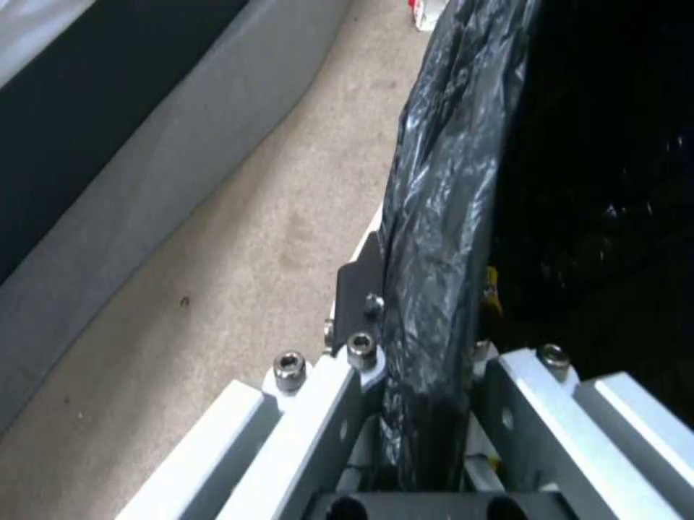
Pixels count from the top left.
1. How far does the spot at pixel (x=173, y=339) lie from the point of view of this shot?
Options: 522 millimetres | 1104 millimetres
522 millimetres
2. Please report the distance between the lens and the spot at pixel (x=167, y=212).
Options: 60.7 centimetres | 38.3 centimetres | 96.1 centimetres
60.7 centimetres
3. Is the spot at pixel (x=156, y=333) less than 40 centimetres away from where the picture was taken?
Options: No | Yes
No
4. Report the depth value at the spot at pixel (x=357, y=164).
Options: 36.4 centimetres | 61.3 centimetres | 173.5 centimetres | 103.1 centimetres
61.3 centimetres
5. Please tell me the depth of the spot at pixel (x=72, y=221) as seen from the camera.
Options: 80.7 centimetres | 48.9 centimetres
48.9 centimetres
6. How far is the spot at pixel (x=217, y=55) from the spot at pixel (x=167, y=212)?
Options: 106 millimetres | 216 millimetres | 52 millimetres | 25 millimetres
216 millimetres
